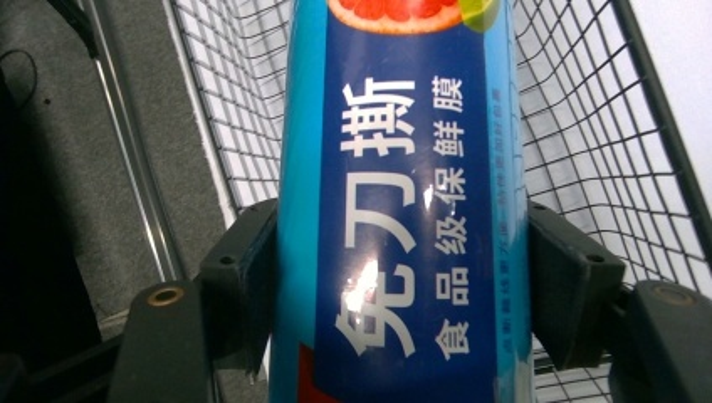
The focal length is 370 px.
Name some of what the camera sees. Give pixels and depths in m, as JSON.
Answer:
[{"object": "blue box", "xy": [403, 209], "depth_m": 0.064}]

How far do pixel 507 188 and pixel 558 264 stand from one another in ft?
0.064

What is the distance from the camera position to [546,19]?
0.179 m

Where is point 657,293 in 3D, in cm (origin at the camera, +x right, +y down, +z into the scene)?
(5.3, 1.6, 6.4)

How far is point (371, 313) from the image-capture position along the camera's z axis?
6.2cm

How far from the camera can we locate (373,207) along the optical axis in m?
0.065

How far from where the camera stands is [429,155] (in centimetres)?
6.6

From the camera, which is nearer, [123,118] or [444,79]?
[444,79]

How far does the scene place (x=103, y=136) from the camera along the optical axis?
1.083m

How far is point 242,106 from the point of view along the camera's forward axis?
0.190 m

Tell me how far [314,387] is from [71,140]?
1.387 meters

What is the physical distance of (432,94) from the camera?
68 mm

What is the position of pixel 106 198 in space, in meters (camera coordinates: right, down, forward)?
(-0.755, -0.009, 1.094)

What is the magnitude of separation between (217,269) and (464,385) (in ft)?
0.157

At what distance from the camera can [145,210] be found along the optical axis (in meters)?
1.045

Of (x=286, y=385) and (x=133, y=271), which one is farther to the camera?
(x=133, y=271)

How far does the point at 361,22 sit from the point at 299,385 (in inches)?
2.74

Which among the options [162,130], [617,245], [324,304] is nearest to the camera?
[324,304]
